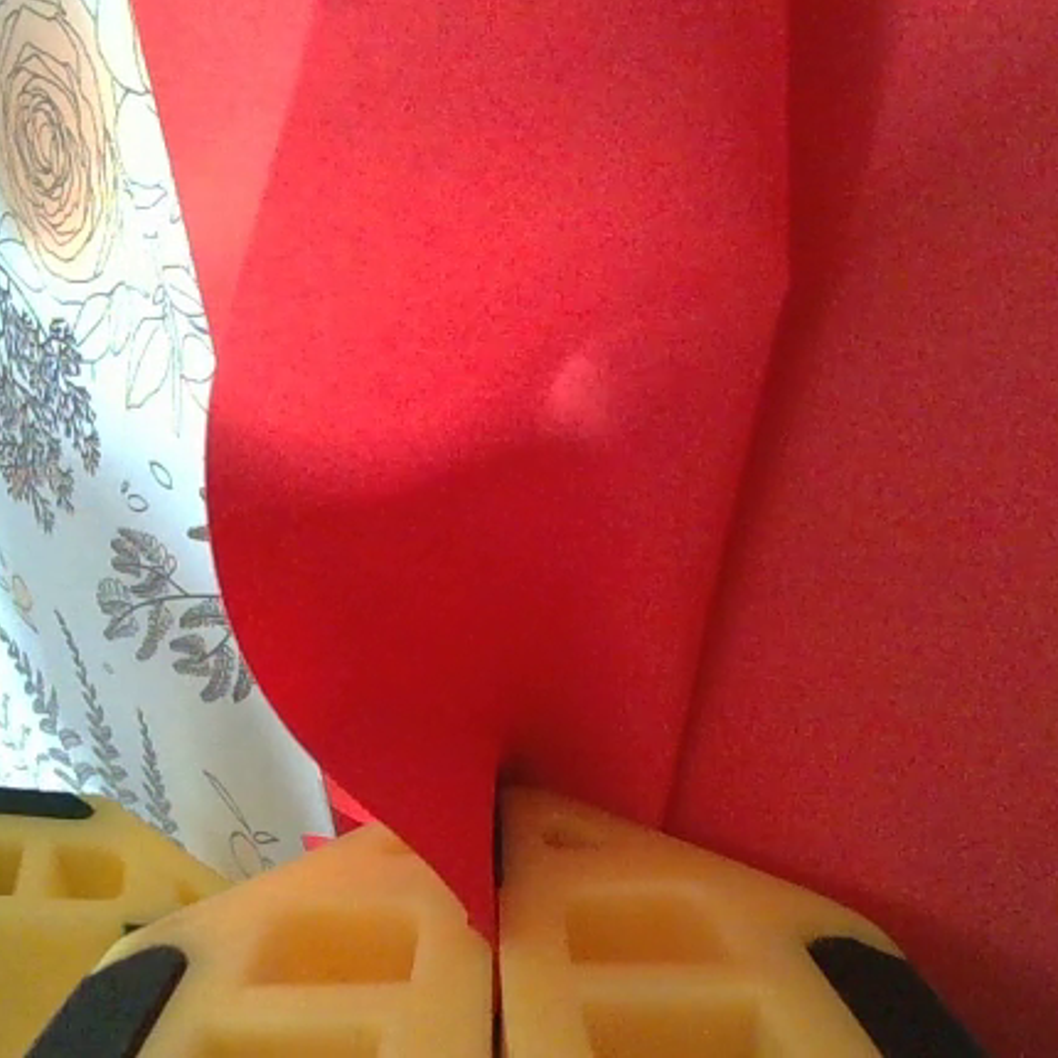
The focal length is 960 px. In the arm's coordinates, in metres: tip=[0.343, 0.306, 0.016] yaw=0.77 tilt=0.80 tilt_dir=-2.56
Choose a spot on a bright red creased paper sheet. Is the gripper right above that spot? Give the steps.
Bright red creased paper sheet: at (909, 645)
Going straight down, the gripper lands at: (513, 819)
Error right in the image: about 0.035 m
Error up in the image: about 0.032 m
Image right, in the arm's axes = (cos(yaw), sin(yaw)) = (cos(0.77), sin(0.77)) = (0.718, 0.696)
Image up, in the arm's axes = (-sin(yaw), cos(yaw)) = (-0.696, 0.718)
Move = error right * image right + error up * image up = 0.035 * (0.718, 0.696) + 0.032 * (-0.696, 0.718) = (0.003, 0.047) m
Goal = tip + move = (0.343, 0.306) + (0.003, 0.047) = (0.346, 0.353) m
Length of the move = sqrt(0.003^2 + 0.047^2) = 0.047 m
Lined up (within 0.02 m)? 0.047 >= 0.02, so no
